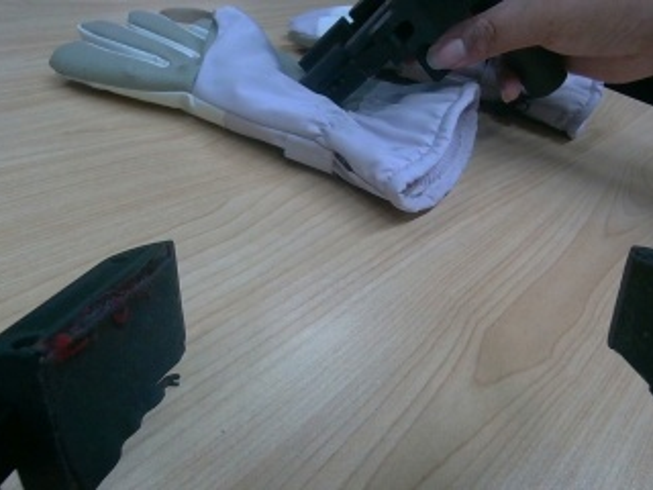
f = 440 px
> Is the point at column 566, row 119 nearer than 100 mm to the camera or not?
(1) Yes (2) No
2
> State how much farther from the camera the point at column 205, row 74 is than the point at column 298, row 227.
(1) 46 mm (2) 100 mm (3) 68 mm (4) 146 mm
1
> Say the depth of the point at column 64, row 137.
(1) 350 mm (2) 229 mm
2
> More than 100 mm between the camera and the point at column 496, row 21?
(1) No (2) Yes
2
